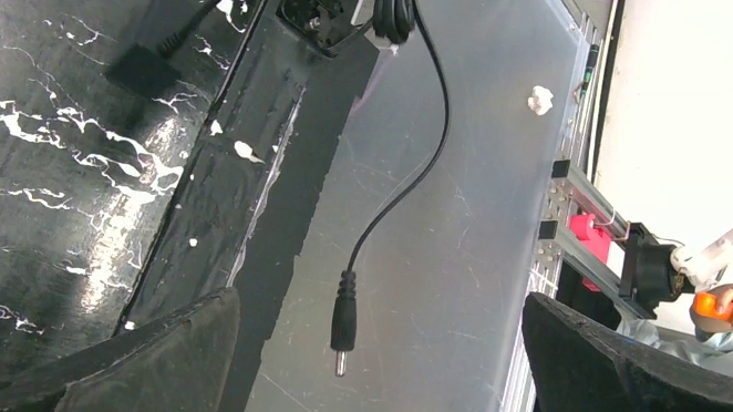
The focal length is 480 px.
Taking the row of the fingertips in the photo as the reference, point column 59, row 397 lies below it.
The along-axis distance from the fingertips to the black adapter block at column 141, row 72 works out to 245 millimetres.
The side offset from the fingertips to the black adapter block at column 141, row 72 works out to 182 millimetres to the left.
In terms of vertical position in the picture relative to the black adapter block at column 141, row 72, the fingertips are further down.
